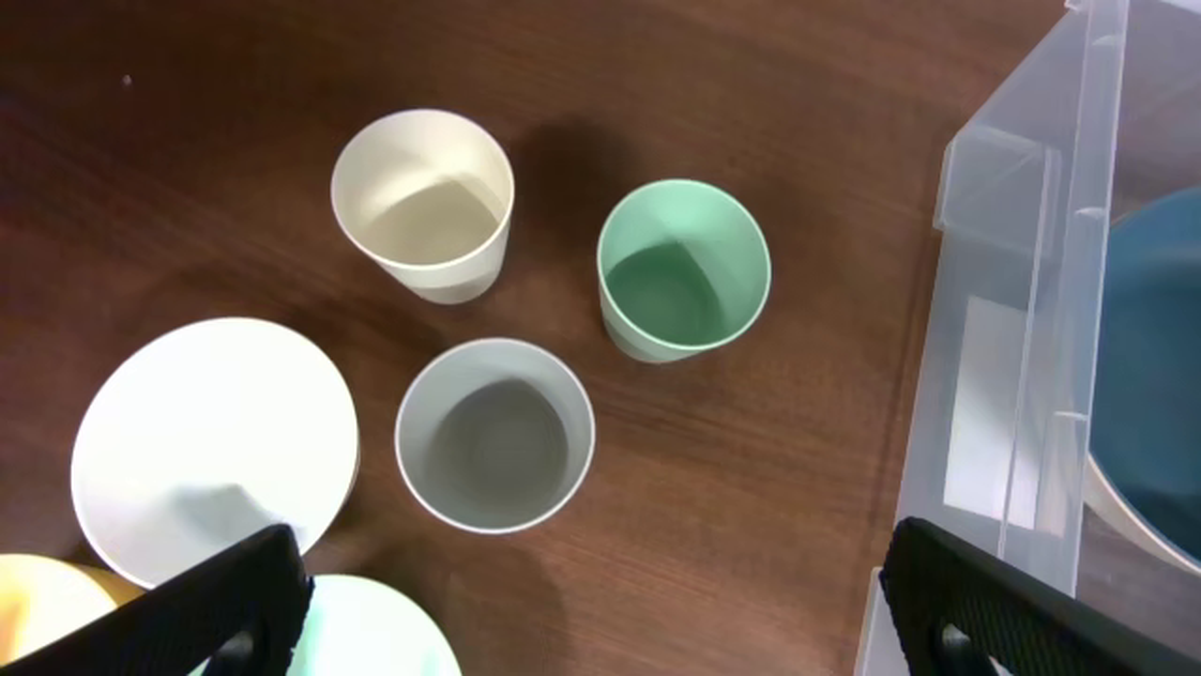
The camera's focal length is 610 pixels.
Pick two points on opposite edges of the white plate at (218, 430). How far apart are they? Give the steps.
True size: about 12.0 cm
Edge pixels: (72, 478), (353, 413)
Apparent size = sqrt((353 - 72)^2 + (478 - 413)^2) = 288 px
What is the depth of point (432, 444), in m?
0.287
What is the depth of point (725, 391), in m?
0.342
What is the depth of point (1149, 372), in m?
0.357
